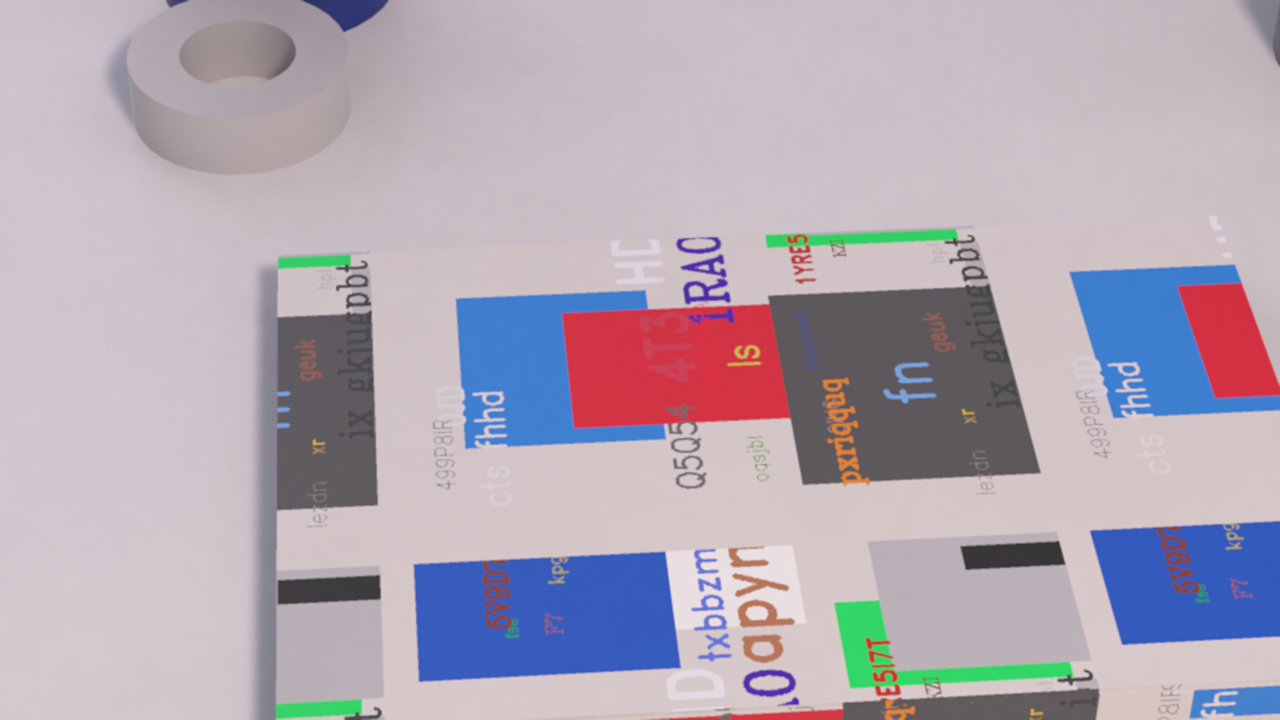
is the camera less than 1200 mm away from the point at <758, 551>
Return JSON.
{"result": true}
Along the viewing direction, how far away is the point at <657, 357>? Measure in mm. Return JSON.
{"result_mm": 772}
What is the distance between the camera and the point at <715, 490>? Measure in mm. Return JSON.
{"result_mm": 735}
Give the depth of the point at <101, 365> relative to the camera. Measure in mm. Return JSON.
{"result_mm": 791}
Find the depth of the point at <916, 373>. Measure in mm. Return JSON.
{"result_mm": 768}
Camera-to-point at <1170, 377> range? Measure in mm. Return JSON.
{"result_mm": 768}
